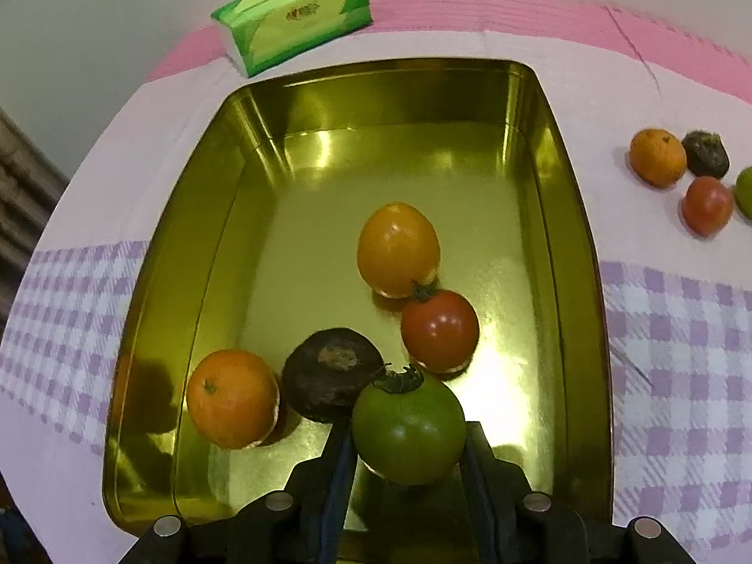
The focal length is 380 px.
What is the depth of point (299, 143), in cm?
21.0
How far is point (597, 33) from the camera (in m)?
0.252
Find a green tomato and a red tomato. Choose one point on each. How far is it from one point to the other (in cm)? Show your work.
Green tomato: pixel (407, 436), depth ≈ 9.9 cm
Red tomato: pixel (440, 329), depth ≈ 13.1 cm
Difference across the image ≈ 3.1 cm
Depth difference = 13.1 - 9.9 = 3.2 cm
Distance = sqrt(difference across the image^2 + depth difference^2) = sqrt(3.1^2 + 3.2^2) = 4.5 cm
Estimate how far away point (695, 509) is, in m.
0.119
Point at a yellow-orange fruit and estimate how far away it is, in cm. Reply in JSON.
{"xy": [397, 250], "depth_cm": 13.8}
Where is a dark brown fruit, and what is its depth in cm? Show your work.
Pixel: (332, 374)
Edge pixels: (299, 413), (358, 333)
Size in pixels = sqrt((358 - 299)^2 + (413 - 333)^2) = 99 px
True size ≈ 3.7 cm
Distance = focal length * true size / size in pixels = 380 * 3.7 / 99 = 14.2 cm
